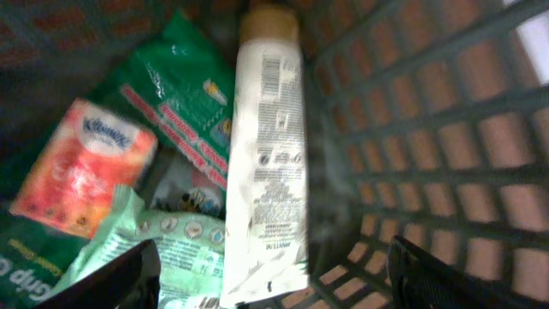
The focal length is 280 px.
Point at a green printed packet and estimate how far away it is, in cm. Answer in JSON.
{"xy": [187, 234], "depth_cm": 18.9}
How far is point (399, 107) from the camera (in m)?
0.179
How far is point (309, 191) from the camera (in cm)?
24.8
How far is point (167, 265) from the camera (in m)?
0.182
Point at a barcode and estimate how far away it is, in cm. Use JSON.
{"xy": [271, 63], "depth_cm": 19.8}
